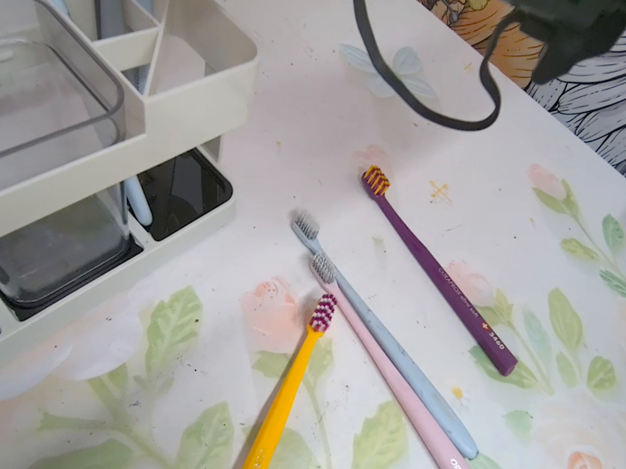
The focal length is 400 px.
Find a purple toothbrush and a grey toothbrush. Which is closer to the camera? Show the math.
Purple toothbrush: at (373, 178), depth ≈ 32.5 cm
Grey toothbrush: at (306, 230), depth ≈ 29.0 cm
Compare the depths: 29.0 < 32.5
Answer: grey toothbrush
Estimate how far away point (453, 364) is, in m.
0.275
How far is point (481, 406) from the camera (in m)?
0.266
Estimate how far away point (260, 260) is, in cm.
27.4
